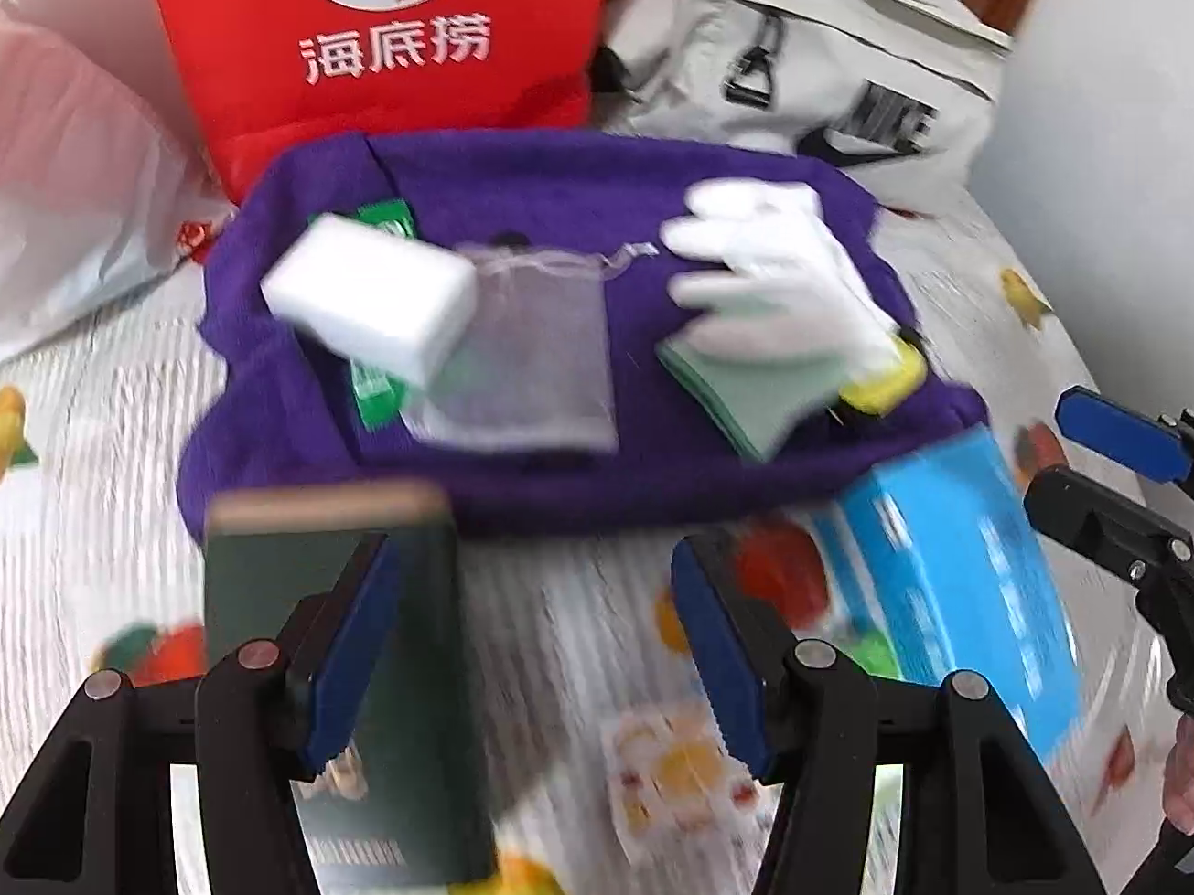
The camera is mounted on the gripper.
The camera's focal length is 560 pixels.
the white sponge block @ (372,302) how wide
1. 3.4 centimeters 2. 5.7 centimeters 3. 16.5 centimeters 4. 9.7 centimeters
2.
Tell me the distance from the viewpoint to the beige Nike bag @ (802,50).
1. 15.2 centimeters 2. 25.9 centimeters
2.
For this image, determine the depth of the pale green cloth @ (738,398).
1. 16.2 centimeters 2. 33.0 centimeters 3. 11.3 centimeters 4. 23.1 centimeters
4.
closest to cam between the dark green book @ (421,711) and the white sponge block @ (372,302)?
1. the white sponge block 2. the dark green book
2.
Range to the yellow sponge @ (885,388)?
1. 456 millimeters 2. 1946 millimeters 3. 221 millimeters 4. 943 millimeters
3.
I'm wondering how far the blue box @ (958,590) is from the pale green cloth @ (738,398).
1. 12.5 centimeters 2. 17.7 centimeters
1.
